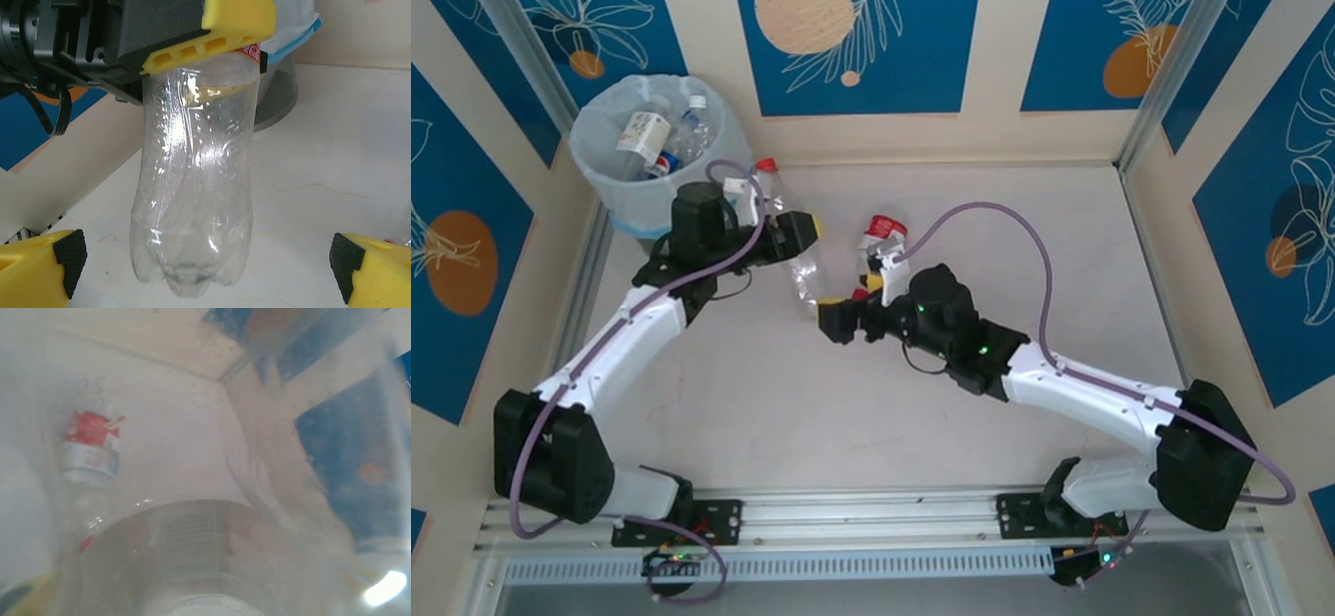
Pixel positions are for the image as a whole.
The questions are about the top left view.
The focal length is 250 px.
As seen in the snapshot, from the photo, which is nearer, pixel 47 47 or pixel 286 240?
pixel 47 47

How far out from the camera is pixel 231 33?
10.1 cm

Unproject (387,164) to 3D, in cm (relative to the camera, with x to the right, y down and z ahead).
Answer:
(25.3, 1.4, 34.4)

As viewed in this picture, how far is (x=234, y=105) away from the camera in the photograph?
15.2cm

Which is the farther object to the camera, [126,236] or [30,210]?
[30,210]

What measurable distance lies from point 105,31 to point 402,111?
45.7 centimetres

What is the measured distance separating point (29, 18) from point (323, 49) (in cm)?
59.0

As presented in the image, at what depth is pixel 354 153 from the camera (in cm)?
37.7

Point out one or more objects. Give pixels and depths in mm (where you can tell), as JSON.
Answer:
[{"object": "bin", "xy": [277, 96], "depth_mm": 490}, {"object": "clear plastic bottle", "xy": [193, 192]}]

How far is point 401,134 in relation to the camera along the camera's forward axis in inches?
14.47

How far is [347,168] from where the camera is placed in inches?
14.35

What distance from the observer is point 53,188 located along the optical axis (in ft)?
1.978

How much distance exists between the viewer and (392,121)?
0.390 metres

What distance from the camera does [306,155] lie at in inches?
16.18

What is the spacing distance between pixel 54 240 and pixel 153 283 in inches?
12.73

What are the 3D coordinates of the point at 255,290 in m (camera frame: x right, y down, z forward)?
(0.062, 0.164, 0.302)

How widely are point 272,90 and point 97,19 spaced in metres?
0.428

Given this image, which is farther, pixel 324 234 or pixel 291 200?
pixel 291 200
